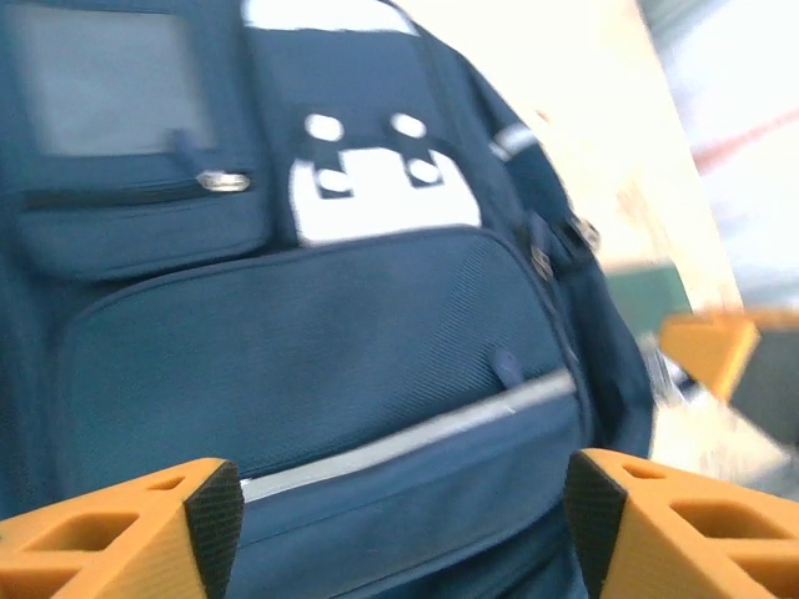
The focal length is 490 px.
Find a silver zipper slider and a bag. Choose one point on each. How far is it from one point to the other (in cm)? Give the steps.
Silver zipper slider: pixel (217, 181), depth ~ 25.5 cm
Bag: pixel (295, 255), depth ~ 25.1 cm
Offset across the image ~ 5.7 cm
Depth offset = 25.5 - 25.1 = 0.4 cm
Straight-line distance = sqrt(offset across the image**2 + depth offset**2) = sqrt(5.7**2 + 0.4**2) = 5.7 cm
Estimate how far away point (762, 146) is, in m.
0.69
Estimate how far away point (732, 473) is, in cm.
52.9
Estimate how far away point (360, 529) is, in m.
0.22
